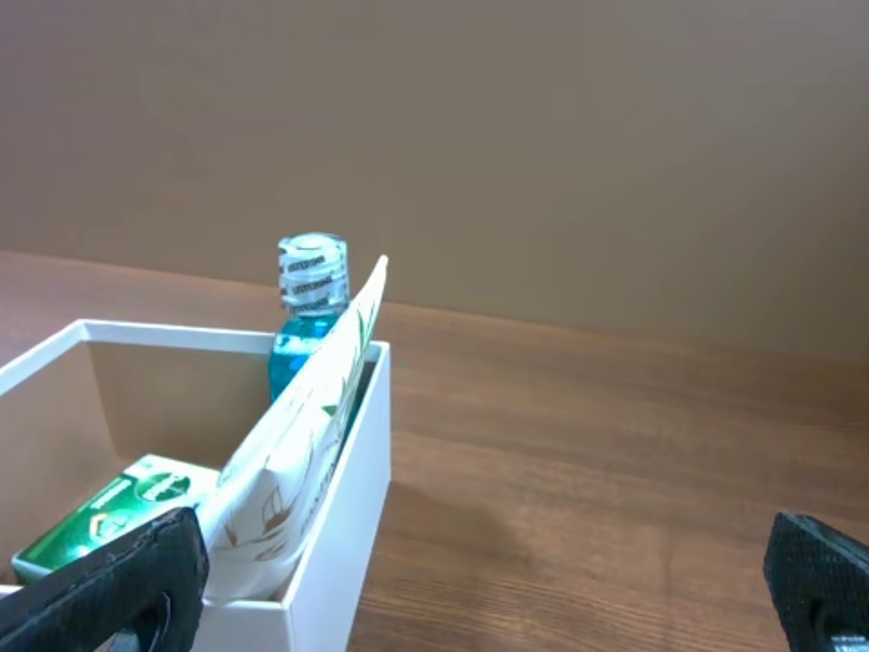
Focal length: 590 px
Q: How far forward of the tool tip is the teal bottle, along the tool axis? Reply in plain English.
A: Something like 18.4 centimeters.
Q: How far should you strafe to line up with the teal bottle? Reply in plain English.
A: Approximately 8.7 centimeters left.
